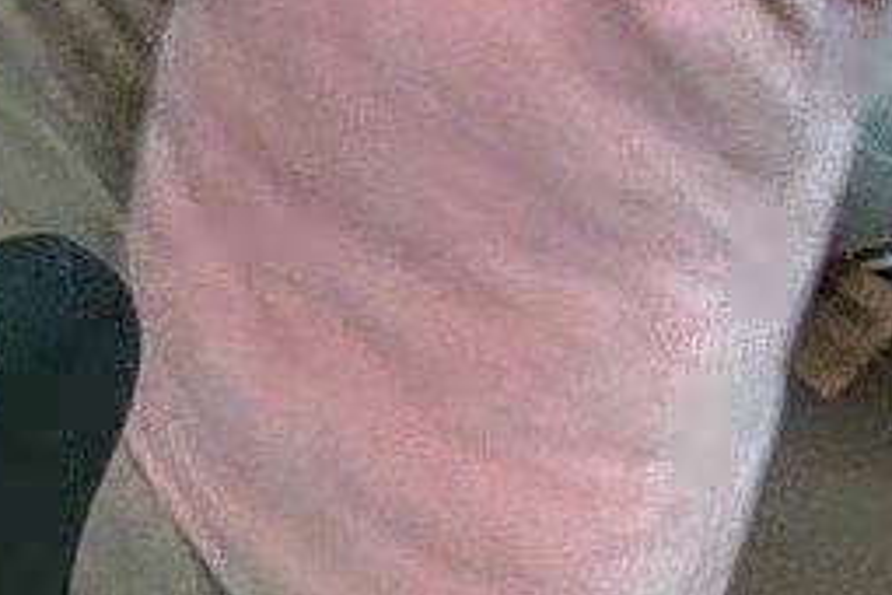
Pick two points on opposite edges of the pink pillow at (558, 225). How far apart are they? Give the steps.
Real size ≈ 21.5 cm
Endpoints: (147, 123), (808, 288)
Size in pixels = √((808 - 147)² + (288 - 123)²) = 681 px
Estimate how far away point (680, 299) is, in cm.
38.1
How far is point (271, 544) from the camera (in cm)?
46.7
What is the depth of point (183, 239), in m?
0.467
